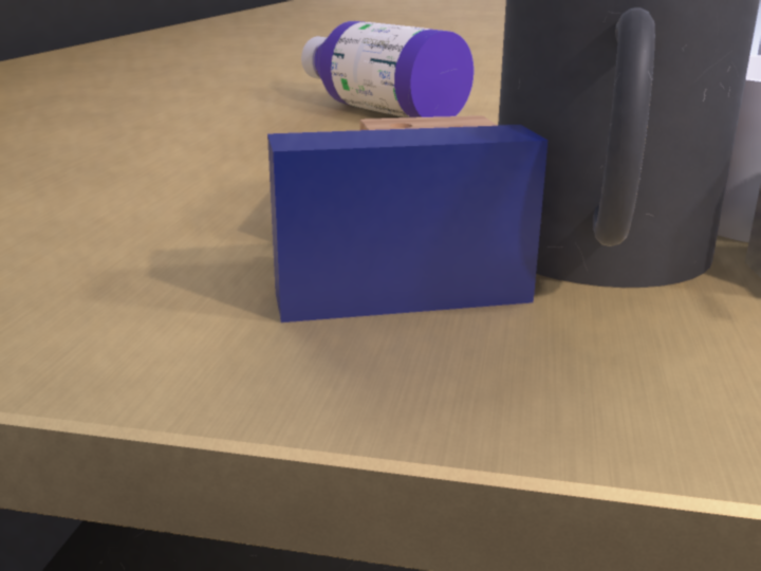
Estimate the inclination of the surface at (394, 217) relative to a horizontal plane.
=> about 90 degrees
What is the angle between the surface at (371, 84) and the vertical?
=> about 11 degrees
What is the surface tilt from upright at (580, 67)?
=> about 0 degrees
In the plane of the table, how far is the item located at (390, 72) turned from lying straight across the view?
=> about 48 degrees
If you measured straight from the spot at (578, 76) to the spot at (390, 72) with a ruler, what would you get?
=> about 26 centimetres
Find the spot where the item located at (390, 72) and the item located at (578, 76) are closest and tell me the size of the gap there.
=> about 18 centimetres
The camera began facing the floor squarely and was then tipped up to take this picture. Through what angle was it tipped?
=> about 67 degrees
